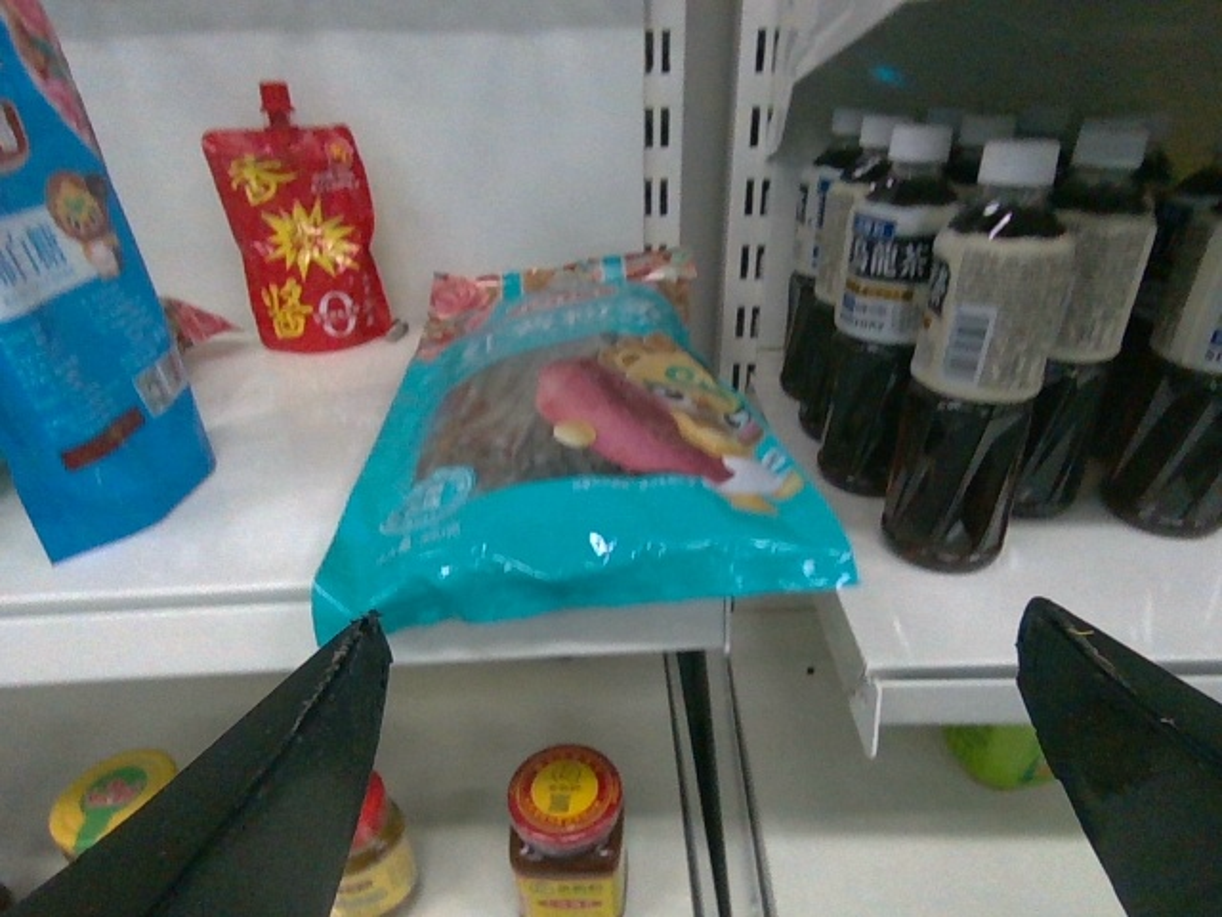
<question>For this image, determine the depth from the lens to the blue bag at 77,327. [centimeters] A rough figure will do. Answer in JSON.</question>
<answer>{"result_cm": 33}</answer>
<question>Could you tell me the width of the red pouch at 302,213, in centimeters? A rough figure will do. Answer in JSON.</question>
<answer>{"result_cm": 9}</answer>
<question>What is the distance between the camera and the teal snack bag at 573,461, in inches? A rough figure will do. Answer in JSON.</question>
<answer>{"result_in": 13}</answer>
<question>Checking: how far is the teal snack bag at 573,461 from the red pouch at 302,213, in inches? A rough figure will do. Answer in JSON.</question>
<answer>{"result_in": 13}</answer>
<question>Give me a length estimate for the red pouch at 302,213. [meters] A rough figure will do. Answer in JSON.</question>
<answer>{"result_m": 0.17}</answer>
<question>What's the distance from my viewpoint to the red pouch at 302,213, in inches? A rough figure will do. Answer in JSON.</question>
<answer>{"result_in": 20}</answer>
